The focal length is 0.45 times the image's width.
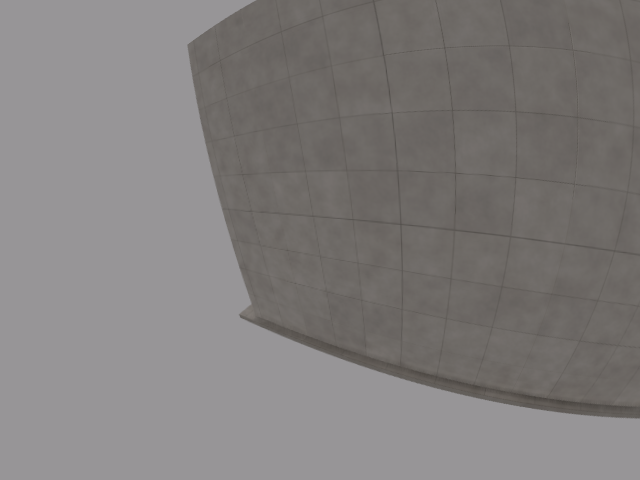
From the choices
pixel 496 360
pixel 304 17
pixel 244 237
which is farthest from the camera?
pixel 244 237

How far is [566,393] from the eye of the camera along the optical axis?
1246 mm

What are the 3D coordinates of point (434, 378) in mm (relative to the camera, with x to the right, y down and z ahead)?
(857, 1036, 1845)

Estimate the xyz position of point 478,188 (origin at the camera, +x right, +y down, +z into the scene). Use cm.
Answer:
(75.4, -24.5, 119.9)

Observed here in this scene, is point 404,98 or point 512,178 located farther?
point 404,98

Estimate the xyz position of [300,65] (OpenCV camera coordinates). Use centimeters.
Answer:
(-11.1, -99.3, 141.4)

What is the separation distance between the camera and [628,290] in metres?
0.844

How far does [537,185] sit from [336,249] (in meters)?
1.265

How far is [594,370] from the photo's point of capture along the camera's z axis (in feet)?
3.532

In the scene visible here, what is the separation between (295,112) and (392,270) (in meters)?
1.118

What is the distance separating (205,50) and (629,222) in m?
2.864

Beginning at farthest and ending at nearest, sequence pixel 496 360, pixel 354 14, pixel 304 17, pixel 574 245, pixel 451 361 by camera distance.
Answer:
pixel 451 361 → pixel 496 360 → pixel 304 17 → pixel 354 14 → pixel 574 245

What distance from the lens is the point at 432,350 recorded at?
5.833 ft

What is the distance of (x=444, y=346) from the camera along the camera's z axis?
1705 mm

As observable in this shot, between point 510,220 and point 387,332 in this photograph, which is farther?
point 387,332

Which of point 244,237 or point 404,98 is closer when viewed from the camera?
point 404,98

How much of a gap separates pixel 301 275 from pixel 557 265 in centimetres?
174.2

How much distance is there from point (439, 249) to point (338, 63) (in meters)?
1.132

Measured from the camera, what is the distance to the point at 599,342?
3.354 feet

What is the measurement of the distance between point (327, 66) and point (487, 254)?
4.272ft

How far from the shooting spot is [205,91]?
1911 millimetres

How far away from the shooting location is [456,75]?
40.25 inches

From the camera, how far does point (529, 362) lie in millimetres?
1363
